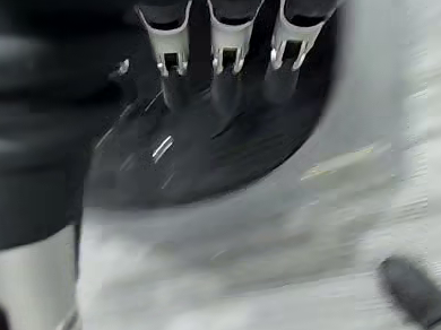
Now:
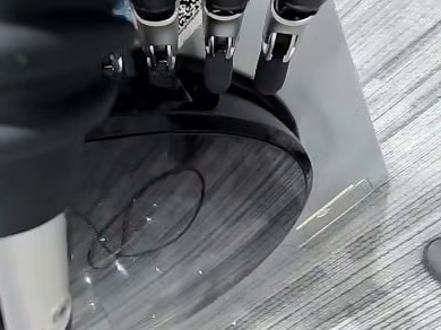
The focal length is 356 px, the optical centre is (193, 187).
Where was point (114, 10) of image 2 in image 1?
on the gripper
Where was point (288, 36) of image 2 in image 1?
on the gripper
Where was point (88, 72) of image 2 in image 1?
on the gripper
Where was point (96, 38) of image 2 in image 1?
on the gripper
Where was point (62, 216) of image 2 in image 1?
on the gripper
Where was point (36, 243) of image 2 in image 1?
on the gripper
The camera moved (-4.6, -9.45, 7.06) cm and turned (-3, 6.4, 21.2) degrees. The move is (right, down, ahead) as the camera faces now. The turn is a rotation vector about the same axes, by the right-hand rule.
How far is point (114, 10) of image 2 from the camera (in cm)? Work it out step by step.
In image 1: it moves with the camera, so can't triangulate
Depth by eye ≈ 6.2 cm
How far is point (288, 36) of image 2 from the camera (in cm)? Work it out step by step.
In image 1: it moves with the camera, so can't triangulate
Depth by eye ≈ 14.3 cm
